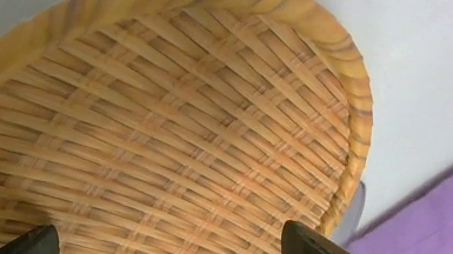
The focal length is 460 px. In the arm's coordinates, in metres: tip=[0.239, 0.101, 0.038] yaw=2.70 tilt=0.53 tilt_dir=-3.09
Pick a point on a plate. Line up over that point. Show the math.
Plate: pixel (133, 151)
Spot straight below the gripper: (147, 208)
Gap right in the image: about -0.004 m
Gap up in the image: about 0.026 m
Image right, in the arm's axes = (cos(yaw), sin(yaw)) = (cos(2.70), sin(2.70)) = (-0.904, 0.427)
Image up, in the arm's axes = (-sin(yaw), cos(yaw)) = (-0.427, -0.904)
Move = gap right * image right + gap up * image up = -0.004 * (-0.904, 0.427) + 0.026 * (-0.427, -0.904) = (-0.007, -0.025) m
Target = tip + move = (0.239, 0.101) + (-0.007, -0.025) = (0.232, 0.076) m
Distance to move = sqrt((-0.007)^2 + (-0.025)^2) = 0.026 m
Lined up before moving (within 0.02 m)? 0.026 >= 0.02, so no
